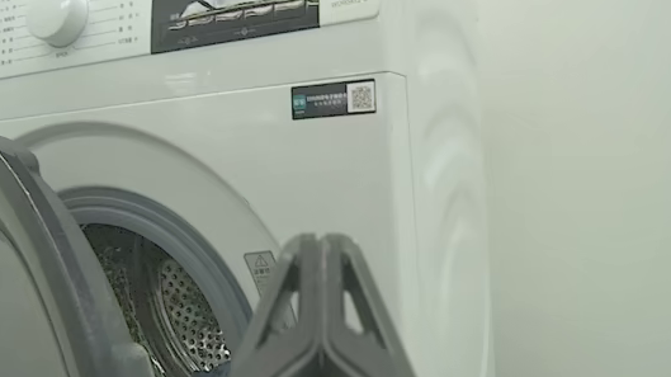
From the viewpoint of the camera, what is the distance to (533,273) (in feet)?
3.40

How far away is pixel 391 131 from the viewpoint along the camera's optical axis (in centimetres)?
42.6

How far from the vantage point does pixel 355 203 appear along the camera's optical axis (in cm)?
43.6

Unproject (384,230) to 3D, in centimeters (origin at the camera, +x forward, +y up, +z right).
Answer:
(43.0, -2.9, 3.3)

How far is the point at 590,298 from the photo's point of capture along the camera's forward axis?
1.01m

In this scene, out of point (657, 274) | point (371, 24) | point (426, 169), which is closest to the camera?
point (371, 24)

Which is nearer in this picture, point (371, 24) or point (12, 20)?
point (371, 24)

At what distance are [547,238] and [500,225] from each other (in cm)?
7.6

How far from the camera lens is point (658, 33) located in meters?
0.95

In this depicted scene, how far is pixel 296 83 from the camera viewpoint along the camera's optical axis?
0.45m

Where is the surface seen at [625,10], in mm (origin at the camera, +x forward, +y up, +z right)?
(966, 262, 429)

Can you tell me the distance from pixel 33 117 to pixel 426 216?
0.35m

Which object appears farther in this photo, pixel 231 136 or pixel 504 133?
pixel 504 133

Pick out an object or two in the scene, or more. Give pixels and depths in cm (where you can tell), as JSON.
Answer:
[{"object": "dimpled steel drum", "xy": [178, 312]}, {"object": "big white front-loading washing machine", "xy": [247, 122], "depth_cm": 46.4}]

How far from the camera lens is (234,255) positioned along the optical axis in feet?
1.56

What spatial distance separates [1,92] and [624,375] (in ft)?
3.21

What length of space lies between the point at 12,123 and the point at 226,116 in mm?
217

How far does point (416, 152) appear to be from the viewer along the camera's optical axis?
18.30 inches
